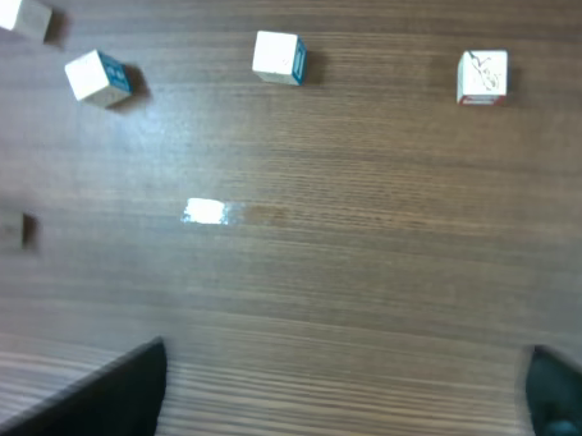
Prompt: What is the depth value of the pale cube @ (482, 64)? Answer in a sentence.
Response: The camera is separated from the pale cube @ (482, 64) by 28.7cm.

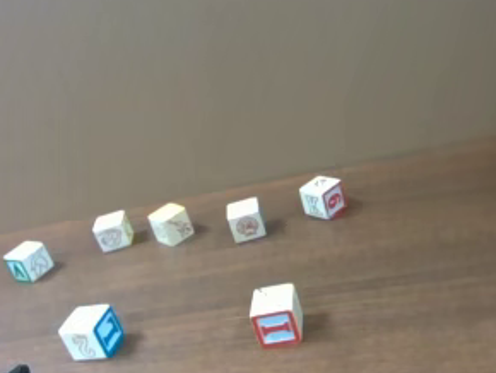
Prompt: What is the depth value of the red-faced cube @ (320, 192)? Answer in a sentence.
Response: The camera is separated from the red-faced cube @ (320, 192) by 52.0cm.

